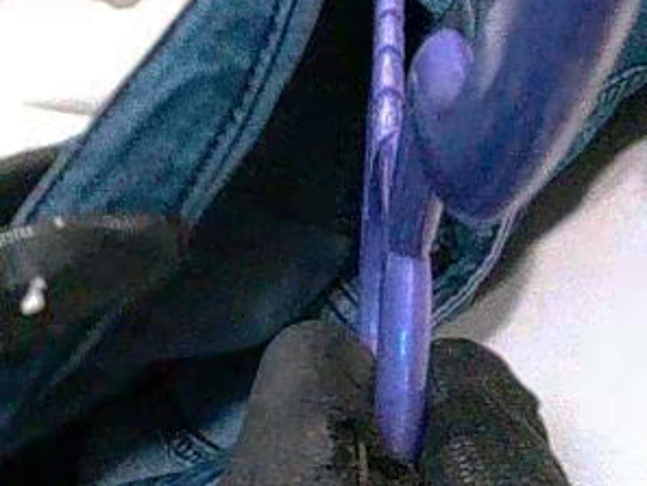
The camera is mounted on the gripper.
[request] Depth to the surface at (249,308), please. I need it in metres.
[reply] approximately 0.253 m
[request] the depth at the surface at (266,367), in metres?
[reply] approximately 0.082 m
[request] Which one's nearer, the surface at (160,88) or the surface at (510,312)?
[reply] the surface at (160,88)
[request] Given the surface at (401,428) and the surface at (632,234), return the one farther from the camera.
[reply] the surface at (632,234)
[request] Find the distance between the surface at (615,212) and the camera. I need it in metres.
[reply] approximately 0.292 m
